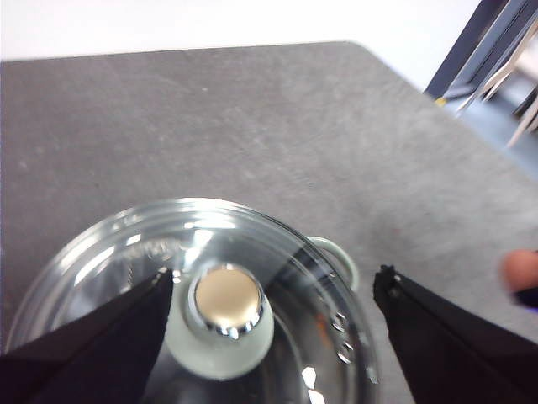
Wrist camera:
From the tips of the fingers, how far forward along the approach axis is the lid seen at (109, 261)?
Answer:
14.4 cm
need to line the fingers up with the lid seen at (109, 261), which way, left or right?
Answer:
Left
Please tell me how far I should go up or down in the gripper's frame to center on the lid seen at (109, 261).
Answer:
7.3 cm down
